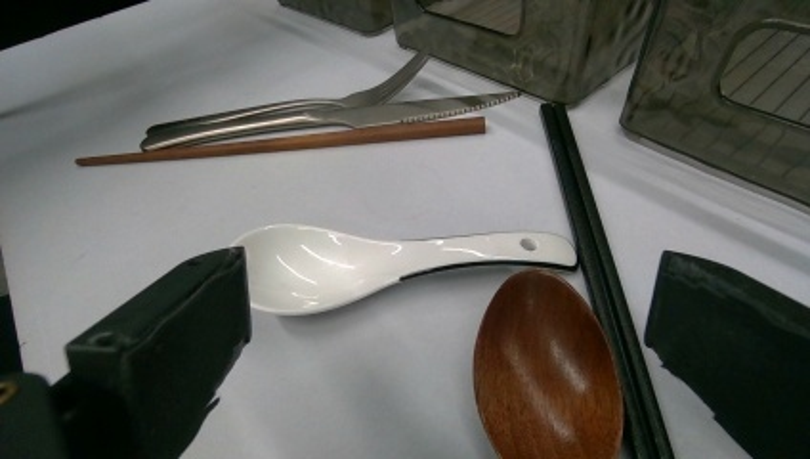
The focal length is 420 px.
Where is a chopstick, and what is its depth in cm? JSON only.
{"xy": [637, 394], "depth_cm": 12.4}
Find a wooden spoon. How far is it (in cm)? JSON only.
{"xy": [543, 370], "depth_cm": 12.7}
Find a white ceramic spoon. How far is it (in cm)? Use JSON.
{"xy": [316, 268], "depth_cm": 16.0}
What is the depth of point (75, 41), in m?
0.418
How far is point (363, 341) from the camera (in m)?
0.152
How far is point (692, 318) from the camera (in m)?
0.072
